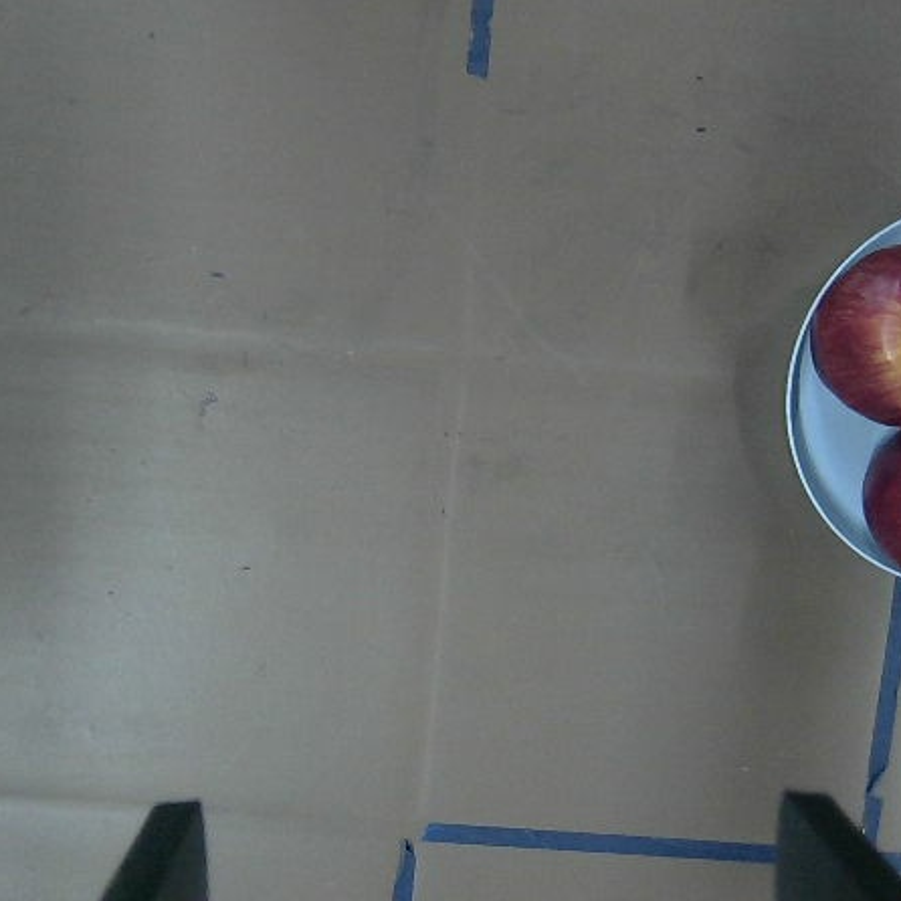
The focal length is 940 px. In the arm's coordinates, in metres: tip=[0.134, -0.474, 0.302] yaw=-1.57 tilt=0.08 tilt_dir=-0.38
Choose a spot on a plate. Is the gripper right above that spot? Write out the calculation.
Plate: pixel (827, 471)
Where the gripper would land: (425, 574)
Offset right in the image ≈ 0.197 m
Offset up in the image ≈ 0.047 m
Image right, in the arm's axes = (cos(yaw), sin(yaw)) = (cos(-1.57), sin(-1.57)) = (0.001, -1.000)
Image up, in the arm's axes = (-sin(yaw), cos(yaw)) = (1.000, 0.001)
Move = offset right × image right + offset up × image up = 0.197 × (0.001, -1.000) + 0.047 × (1.000, 0.001) = (0.047, -0.197) m
Target = tip + move = (0.134, -0.474) + (0.047, -0.197) = (0.181, -0.671) m
Length of the move = √(0.047² + (-0.197)²) = 0.203 m
Lined up (within 0.02 m)? 0.203 ≥ 0.02, so no
